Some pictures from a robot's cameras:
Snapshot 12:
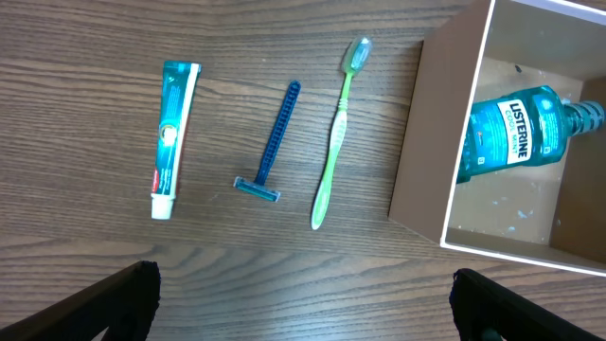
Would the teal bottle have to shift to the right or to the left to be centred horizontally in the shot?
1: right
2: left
2: left
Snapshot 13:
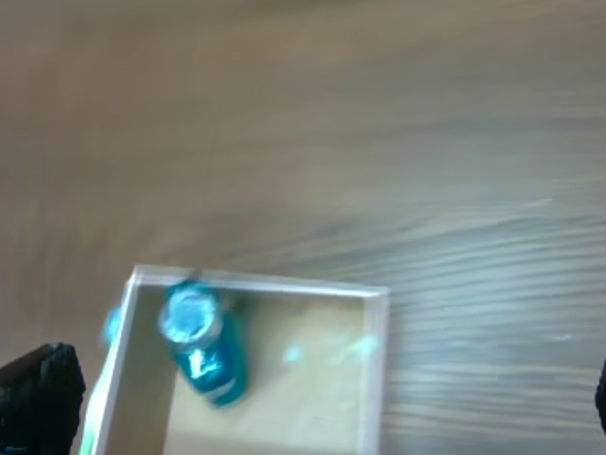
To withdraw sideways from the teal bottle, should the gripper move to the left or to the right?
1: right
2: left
1: right
